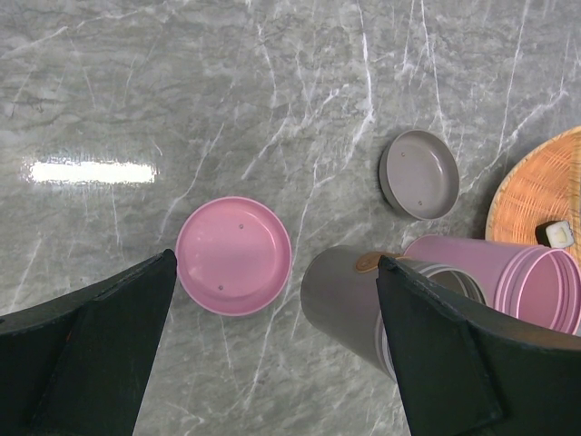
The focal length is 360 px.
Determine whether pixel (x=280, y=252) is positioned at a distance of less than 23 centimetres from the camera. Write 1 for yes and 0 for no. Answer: 0
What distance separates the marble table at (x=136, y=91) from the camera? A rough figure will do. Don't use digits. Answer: Thirty-two centimetres
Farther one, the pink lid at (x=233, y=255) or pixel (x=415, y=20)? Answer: Pixel (x=415, y=20)
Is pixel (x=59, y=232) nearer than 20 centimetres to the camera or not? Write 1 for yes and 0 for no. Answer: 0
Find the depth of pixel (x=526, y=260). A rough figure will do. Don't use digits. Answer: Thirty-three centimetres
